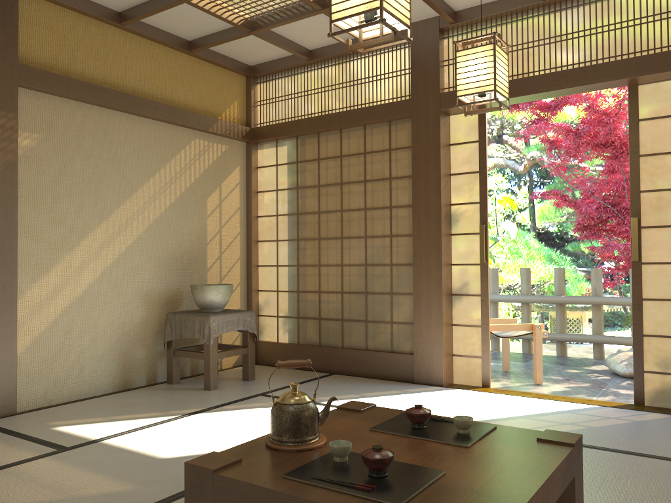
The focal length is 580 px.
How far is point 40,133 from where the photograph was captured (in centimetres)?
412

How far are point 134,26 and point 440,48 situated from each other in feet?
8.16

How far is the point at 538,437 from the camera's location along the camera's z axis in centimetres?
210

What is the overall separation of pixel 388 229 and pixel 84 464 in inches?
119

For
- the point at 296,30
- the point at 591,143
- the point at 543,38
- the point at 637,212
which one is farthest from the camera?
the point at 591,143

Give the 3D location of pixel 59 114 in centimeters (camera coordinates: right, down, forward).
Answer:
(-202, -100, 424)

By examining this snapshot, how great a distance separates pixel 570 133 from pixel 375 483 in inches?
227

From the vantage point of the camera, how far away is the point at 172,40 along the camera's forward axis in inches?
198

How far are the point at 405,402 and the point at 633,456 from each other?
1553mm

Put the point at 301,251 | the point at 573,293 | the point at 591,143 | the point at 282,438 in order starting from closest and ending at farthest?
the point at 282,438 < the point at 301,251 < the point at 591,143 < the point at 573,293

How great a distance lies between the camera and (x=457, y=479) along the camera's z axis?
172 centimetres

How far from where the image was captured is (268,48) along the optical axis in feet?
17.7

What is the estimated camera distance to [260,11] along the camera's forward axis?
14.8 feet

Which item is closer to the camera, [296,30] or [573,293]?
[296,30]

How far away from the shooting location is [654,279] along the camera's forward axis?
400cm

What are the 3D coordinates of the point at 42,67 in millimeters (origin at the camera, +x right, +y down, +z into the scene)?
(-2087, -1316, 4145)

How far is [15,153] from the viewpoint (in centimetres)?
390

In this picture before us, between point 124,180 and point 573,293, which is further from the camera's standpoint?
point 573,293

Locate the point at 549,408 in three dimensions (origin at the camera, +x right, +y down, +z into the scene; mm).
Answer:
(1439, 1056, 3909)

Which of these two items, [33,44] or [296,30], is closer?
[33,44]

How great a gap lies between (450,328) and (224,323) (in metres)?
1.84

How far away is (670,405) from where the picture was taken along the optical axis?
3932 millimetres

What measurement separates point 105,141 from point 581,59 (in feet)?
11.9
